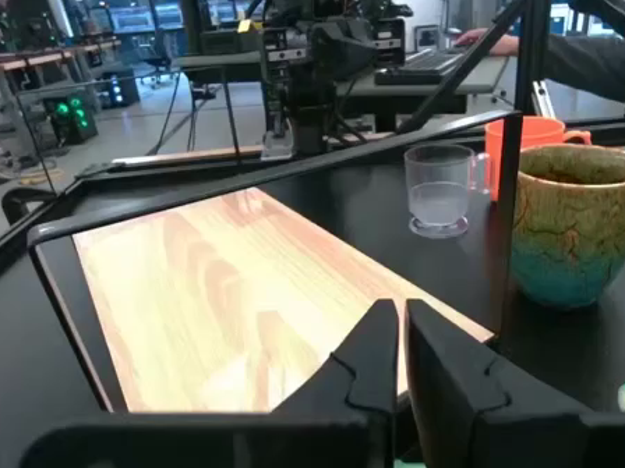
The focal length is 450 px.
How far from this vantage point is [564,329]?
12.71 inches

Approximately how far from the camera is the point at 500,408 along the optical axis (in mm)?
55

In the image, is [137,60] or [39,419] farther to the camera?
[137,60]

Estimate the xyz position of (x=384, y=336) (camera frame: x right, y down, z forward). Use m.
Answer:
(0.013, 0.019, 0.081)

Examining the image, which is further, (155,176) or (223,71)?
(223,71)

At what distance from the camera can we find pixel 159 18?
4787 millimetres

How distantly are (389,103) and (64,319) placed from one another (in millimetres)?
920

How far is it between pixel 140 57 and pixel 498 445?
216.02 inches

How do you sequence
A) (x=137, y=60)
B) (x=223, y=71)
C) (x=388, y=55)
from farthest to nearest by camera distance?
1. (x=137, y=60)
2. (x=223, y=71)
3. (x=388, y=55)

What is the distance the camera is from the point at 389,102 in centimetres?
96.7

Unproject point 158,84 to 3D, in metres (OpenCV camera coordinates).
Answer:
(-1.606, -1.580, 4.968)

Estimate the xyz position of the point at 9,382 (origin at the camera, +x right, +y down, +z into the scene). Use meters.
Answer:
(-0.225, 0.111, 0.357)

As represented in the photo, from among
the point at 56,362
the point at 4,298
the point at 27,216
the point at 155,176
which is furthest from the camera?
the point at 155,176

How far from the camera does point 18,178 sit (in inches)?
147.42

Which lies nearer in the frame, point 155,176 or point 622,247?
point 622,247

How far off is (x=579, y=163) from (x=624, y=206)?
8.2 centimetres

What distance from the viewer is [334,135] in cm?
78.7

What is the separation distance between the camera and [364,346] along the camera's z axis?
77 millimetres

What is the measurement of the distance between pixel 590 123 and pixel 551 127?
1.139ft

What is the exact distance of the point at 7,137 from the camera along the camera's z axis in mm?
3930

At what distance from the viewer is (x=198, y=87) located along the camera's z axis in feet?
3.99

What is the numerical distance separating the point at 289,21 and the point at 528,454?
0.58 metres

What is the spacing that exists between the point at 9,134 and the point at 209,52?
3573 mm
